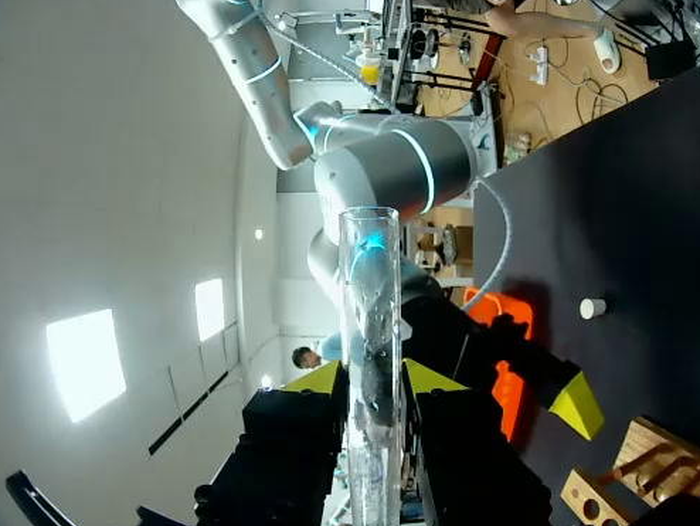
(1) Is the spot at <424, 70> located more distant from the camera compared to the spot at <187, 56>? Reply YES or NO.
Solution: YES
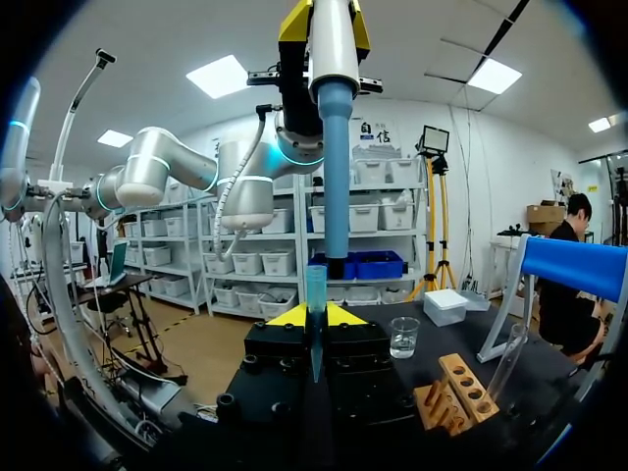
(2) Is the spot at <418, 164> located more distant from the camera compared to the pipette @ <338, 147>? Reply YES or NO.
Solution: YES
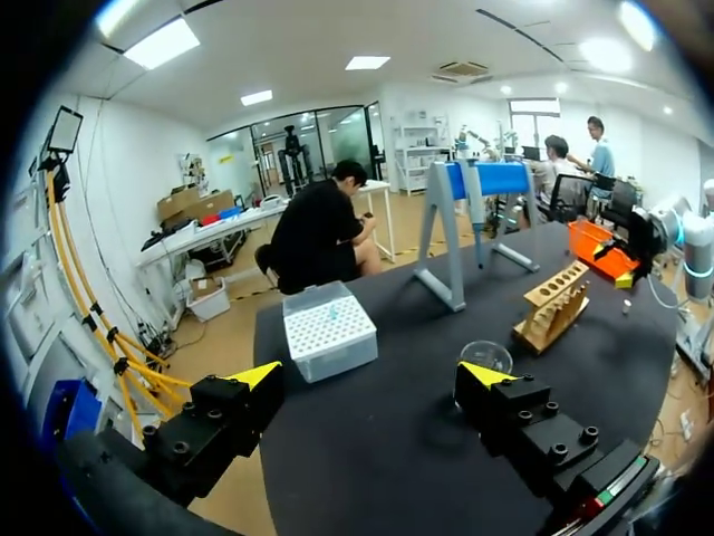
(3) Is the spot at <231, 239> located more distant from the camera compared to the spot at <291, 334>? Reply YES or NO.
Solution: YES
